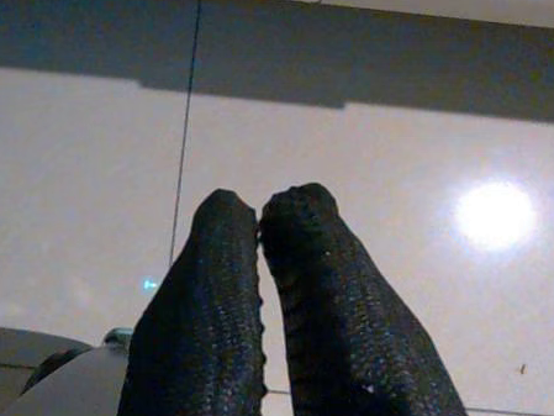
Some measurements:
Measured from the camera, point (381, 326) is 65mm away.
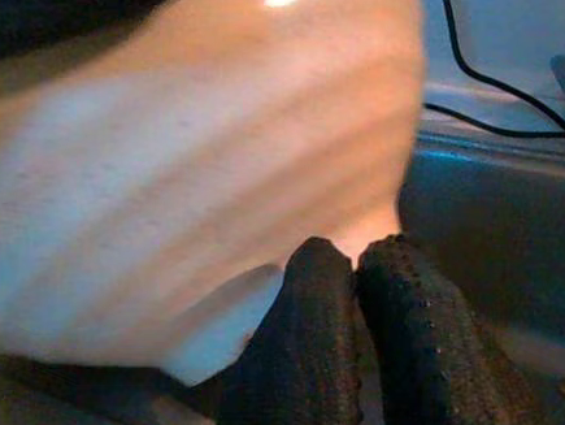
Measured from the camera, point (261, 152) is 103mm away.
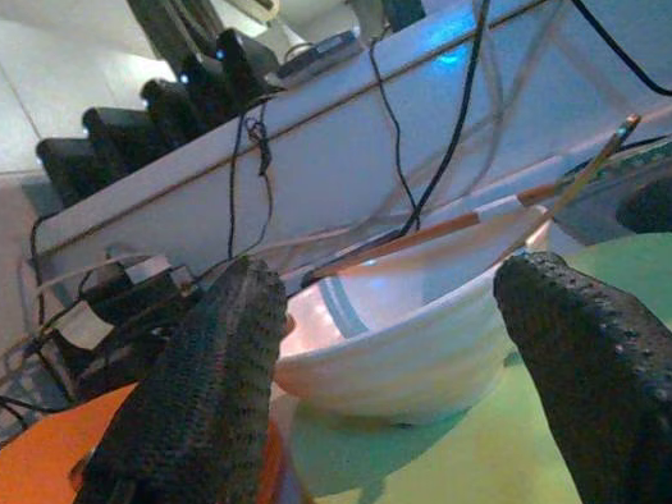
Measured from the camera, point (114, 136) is 683mm away.
